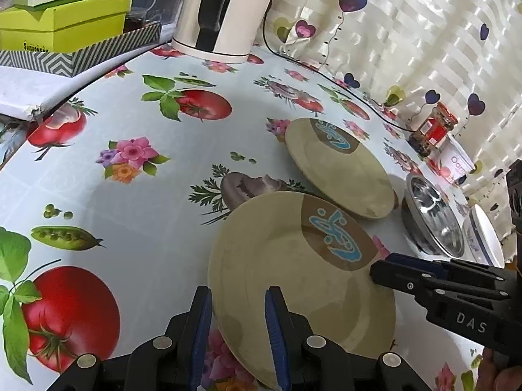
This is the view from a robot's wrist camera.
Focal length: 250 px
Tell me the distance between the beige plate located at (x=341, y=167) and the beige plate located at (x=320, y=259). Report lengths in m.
0.144

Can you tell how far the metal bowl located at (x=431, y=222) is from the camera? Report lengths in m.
0.285

